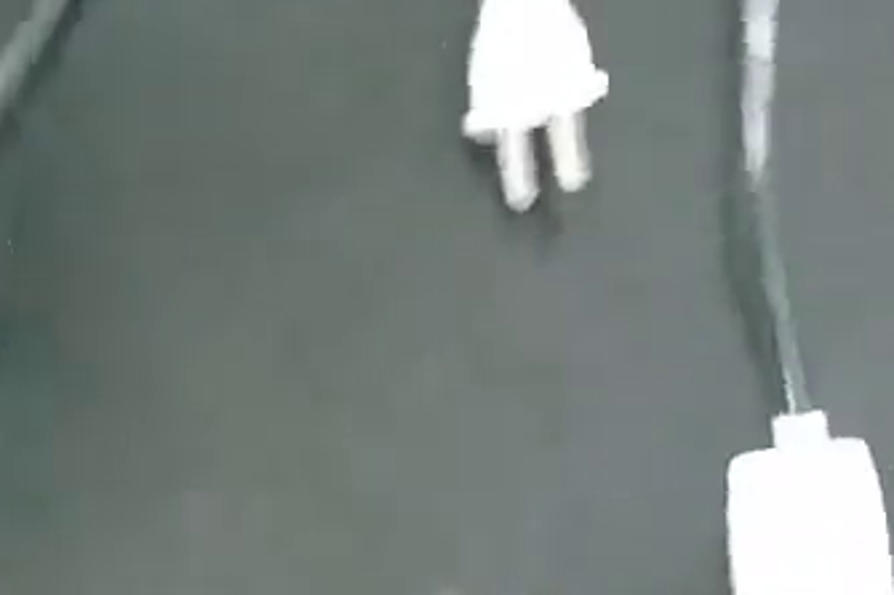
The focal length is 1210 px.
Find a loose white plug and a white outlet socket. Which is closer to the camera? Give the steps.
Loose white plug: at (532, 33), depth ≈ 23.0 cm
White outlet socket: at (815, 550), depth ≈ 27.2 cm
Comparison: 23.0 < 27.2
Answer: loose white plug
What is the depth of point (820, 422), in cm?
27.3
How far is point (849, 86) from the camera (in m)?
0.272
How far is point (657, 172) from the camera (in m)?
0.257
